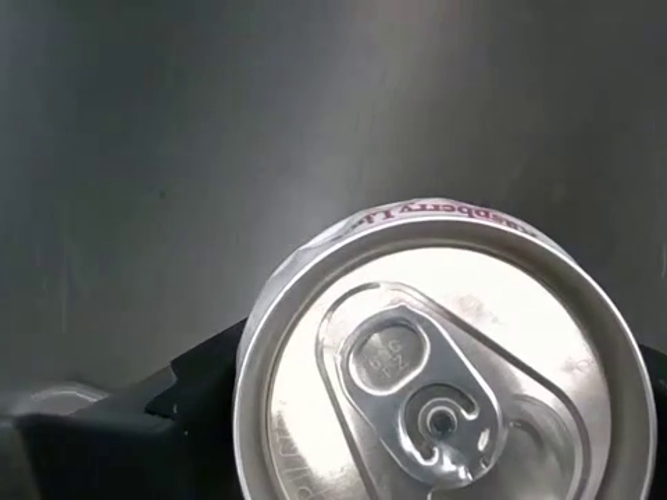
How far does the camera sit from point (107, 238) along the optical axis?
20.5 centimetres

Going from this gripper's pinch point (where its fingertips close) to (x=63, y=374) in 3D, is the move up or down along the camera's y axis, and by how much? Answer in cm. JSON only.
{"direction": "down", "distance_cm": 3.3}

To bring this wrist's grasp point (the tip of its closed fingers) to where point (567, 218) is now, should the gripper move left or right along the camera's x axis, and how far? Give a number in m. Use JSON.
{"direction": "right", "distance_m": 0.080}

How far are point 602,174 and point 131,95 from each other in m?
0.212

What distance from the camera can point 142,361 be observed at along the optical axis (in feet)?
0.642

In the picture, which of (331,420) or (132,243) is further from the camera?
(132,243)

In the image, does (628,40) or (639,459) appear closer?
(639,459)

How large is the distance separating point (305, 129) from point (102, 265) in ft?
0.349

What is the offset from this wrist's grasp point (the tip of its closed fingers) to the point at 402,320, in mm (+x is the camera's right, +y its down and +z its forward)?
(-9, -10, -43)

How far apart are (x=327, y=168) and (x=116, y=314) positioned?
0.362ft

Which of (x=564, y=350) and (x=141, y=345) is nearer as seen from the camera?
(x=564, y=350)

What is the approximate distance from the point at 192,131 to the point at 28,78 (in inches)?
3.30

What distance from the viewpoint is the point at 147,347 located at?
0.644 feet

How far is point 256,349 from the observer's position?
0.069 meters

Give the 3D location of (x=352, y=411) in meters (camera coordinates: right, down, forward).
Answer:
(0.003, 0.023, 0.062)

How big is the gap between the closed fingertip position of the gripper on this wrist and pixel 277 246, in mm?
99

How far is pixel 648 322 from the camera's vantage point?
0.173 metres

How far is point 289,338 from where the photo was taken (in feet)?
0.225

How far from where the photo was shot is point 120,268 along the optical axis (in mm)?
202

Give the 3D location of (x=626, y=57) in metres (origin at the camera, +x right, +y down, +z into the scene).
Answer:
(0.129, -0.085, 0.188)

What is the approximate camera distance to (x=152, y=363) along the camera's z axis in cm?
19.5

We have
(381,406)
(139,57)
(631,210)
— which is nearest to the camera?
(381,406)

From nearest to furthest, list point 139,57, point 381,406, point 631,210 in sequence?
point 381,406
point 631,210
point 139,57

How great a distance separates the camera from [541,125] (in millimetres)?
188

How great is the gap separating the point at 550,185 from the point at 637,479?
142 mm

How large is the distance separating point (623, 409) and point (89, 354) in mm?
200

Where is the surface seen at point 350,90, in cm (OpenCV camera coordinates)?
(0.8, -7.1, 20.0)
